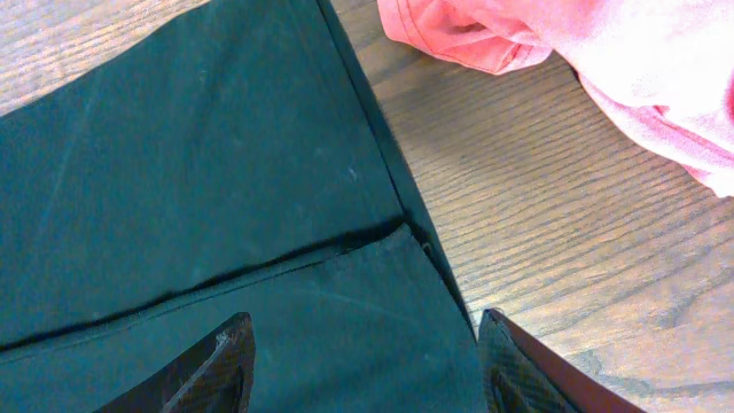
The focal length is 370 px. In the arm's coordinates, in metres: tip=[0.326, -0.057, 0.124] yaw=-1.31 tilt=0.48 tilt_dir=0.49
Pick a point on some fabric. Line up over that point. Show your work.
Fabric: pixel (648, 51)
Going straight down, the gripper lands at: (389, 270)
Error right in the picture ≈ 0.128 m
Error up in the picture ≈ 0.115 m
Picture right, in the arm's axes = (cos(yaw), sin(yaw)) = (cos(-1.31), sin(-1.31)) = (0.258, -0.966)
Picture up, in the arm's axes = (-sin(yaw), cos(yaw)) = (0.966, 0.258)
Move = error right * picture right + error up * picture up = 0.128 * (0.258, -0.966) + 0.115 * (0.966, 0.258) = (0.144, -0.094) m
Goal = tip + move = (0.326, -0.057) + (0.144, -0.094) = (0.470, -0.151) m
Distance to move = sqrt(0.144^2 + (-0.094)^2) = 0.172 m
Already lined up (within 0.02 m)? 0.172 >= 0.02, so no
